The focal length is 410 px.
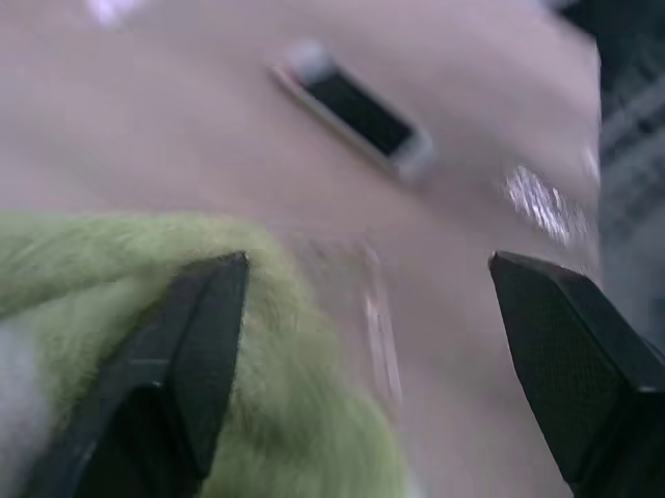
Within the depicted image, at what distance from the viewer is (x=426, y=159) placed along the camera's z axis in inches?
10.48

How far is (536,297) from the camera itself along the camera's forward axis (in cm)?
8.1

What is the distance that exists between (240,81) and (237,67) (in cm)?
1.2

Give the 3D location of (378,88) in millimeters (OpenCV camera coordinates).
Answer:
(32, -114, 287)

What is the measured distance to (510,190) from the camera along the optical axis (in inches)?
11.20

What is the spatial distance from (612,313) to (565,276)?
0.038ft

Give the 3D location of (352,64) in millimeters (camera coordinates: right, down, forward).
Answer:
(14, -133, 291)

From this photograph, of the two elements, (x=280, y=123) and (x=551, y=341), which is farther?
(x=280, y=123)

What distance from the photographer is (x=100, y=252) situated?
3.84 inches

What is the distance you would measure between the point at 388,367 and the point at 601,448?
0.10 metres

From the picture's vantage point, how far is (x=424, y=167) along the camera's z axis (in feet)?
0.86

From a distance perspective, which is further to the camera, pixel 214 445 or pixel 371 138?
pixel 371 138

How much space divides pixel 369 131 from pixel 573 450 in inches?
8.69

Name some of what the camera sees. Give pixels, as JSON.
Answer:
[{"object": "case", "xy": [358, 300]}]

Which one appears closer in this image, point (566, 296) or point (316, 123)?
point (566, 296)

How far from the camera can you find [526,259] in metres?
0.09

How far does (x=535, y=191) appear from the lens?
0.969 feet

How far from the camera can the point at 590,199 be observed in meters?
0.32
